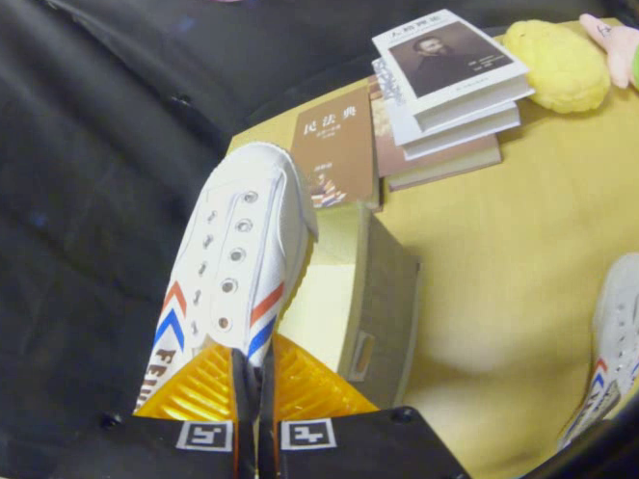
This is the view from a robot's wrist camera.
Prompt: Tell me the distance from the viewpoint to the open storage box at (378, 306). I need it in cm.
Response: 23.8 cm.

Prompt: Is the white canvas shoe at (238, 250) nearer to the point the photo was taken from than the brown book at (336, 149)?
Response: Yes.

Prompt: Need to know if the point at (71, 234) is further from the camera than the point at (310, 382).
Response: Yes.

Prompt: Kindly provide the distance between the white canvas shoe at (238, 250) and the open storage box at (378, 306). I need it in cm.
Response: 14.2 cm.

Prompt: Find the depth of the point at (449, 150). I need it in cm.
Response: 37.0 cm.

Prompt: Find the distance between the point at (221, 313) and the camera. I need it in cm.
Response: 12.5 cm.

